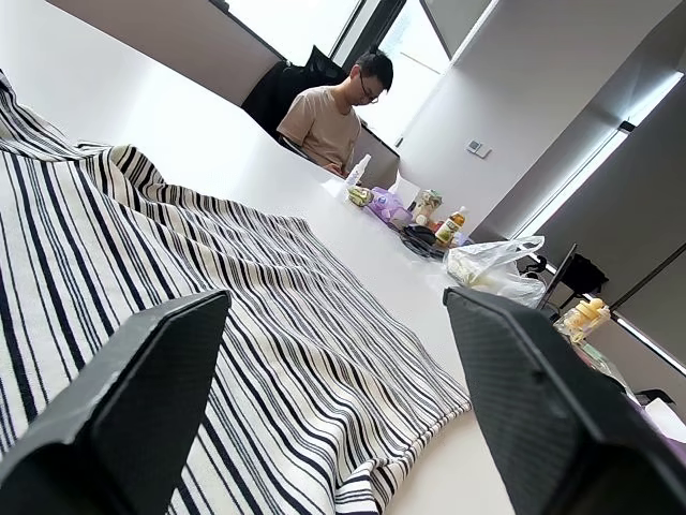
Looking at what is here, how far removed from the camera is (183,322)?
0.246ft

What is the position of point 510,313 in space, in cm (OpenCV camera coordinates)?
(3.7, 0.8, 7.1)

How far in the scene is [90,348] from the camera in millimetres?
146

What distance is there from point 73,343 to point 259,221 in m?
0.254

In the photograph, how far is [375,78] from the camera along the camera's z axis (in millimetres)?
1509

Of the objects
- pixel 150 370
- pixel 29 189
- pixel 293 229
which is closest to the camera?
pixel 150 370

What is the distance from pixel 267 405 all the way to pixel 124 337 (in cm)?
12.8

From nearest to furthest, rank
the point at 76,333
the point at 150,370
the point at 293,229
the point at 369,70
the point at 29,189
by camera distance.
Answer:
the point at 150,370
the point at 76,333
the point at 29,189
the point at 293,229
the point at 369,70

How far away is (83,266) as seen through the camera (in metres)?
0.176

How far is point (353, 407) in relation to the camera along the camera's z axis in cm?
21.0

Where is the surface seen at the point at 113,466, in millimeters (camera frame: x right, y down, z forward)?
(-38, 31, 54)

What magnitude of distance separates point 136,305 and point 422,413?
8.59 inches

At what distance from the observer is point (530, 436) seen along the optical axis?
62mm

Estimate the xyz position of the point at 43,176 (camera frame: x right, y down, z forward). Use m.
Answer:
(-0.192, -0.065, 0.208)

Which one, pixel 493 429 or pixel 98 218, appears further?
pixel 98 218

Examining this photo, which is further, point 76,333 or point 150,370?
point 76,333

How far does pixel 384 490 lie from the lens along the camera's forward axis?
0.176 metres

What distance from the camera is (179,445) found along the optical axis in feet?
0.241

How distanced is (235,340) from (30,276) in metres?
0.103

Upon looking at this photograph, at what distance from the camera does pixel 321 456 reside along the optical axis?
0.163 meters

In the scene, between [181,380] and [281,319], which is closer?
[181,380]

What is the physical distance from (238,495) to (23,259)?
0.498 ft

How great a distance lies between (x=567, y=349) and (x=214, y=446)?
0.141m
